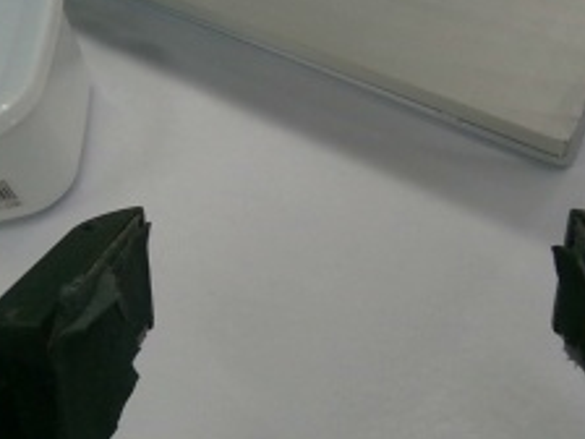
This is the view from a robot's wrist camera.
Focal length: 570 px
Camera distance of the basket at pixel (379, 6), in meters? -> approx. 0.324 m
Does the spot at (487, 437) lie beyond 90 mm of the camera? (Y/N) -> Y
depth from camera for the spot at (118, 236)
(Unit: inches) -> approx. 3.4 in
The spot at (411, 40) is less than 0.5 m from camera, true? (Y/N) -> Y
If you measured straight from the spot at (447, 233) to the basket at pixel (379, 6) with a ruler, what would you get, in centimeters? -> approx. 15.2 cm
